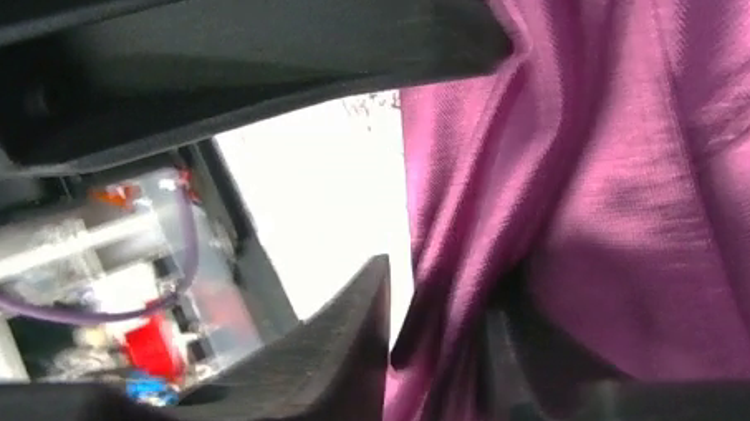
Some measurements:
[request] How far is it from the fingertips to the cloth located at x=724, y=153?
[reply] About 0.077 m.
